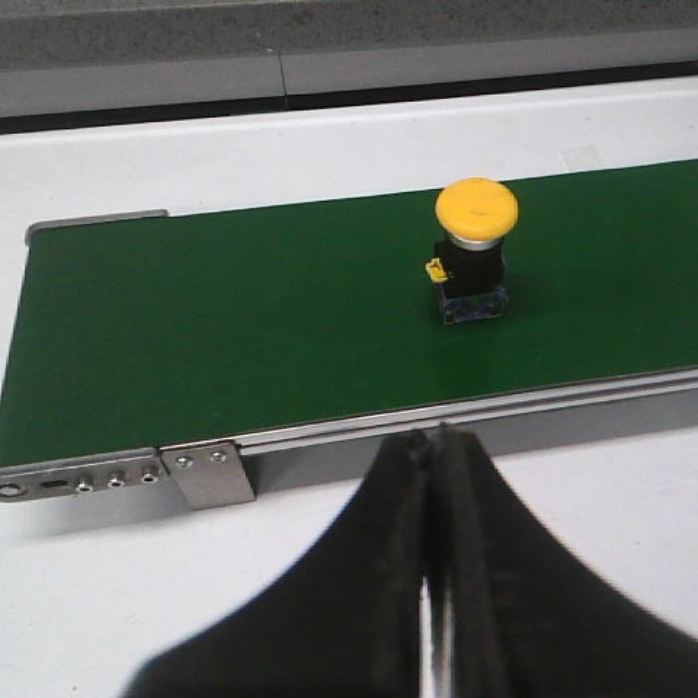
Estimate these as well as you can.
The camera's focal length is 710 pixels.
- Which side of the yellow button at [477, 210] would you tap to send it toward the middle of the picture, left or right?
- Right
- Is less or more of the yellow button at [477, 210] found on the photo's right half than on its left half?
- More
